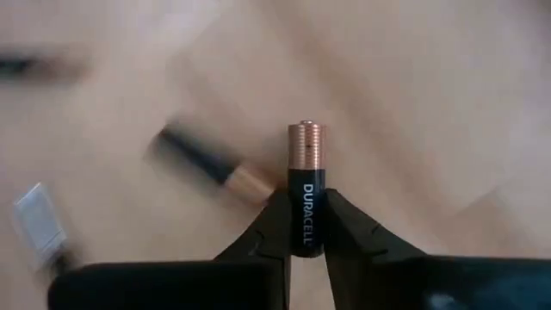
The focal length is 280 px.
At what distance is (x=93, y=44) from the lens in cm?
12.3

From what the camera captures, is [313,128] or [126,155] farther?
[126,155]

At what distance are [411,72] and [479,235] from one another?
72mm

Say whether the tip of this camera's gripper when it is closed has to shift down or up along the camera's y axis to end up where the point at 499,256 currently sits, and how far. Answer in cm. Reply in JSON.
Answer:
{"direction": "down", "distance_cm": 2.3}

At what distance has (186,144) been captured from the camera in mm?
123

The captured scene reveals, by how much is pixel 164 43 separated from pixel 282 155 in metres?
0.07

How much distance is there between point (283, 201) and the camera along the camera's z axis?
3.69 inches

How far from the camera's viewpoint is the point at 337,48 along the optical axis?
0.363 feet

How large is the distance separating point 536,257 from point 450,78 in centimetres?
8.1

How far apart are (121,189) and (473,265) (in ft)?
0.45

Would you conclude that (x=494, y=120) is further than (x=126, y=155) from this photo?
No

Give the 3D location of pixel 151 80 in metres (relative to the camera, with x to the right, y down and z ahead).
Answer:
(-0.057, -0.033, 0.122)

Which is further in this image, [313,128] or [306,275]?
[306,275]

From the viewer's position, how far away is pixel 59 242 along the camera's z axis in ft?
0.45

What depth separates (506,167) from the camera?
109 mm

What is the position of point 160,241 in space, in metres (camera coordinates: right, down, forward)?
(-0.057, 0.041, 0.131)

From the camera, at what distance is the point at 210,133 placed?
121 mm

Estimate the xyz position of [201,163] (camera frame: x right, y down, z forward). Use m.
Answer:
(-0.035, 0.003, 0.122)

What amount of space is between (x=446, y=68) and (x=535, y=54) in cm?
3.1

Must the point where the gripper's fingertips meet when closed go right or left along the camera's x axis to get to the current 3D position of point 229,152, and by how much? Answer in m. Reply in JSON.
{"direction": "left", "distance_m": 0.033}

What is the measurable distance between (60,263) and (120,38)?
0.11 meters

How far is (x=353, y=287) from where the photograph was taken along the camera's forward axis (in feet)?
0.22

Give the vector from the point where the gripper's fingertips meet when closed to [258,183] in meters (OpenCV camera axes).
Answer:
(-0.020, -0.006, 0.012)

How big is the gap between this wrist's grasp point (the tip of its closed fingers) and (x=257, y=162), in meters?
0.03

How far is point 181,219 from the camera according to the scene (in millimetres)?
128
